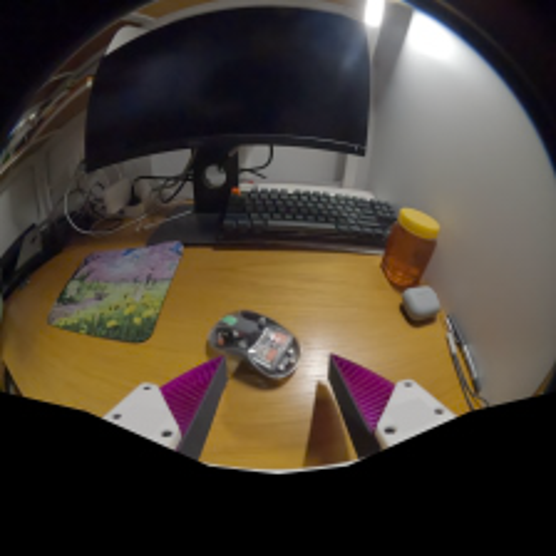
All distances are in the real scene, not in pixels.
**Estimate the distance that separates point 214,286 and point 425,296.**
I'd say 31.2 centimetres.

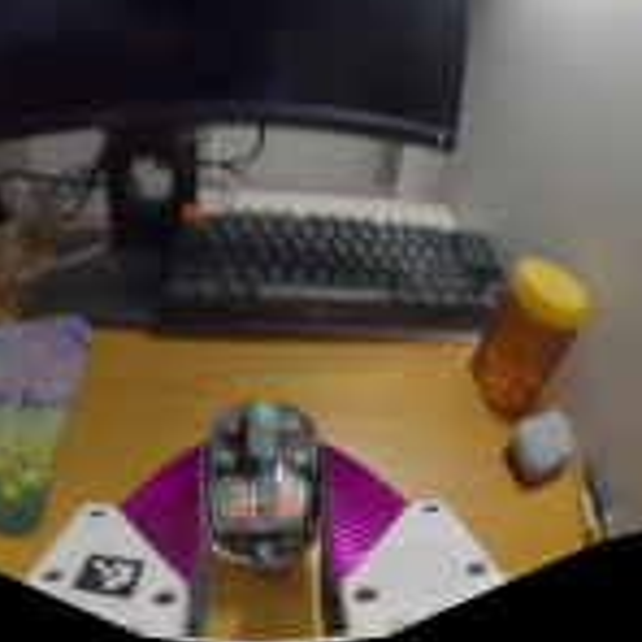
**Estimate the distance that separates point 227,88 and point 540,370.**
I'd say 33.7 centimetres.

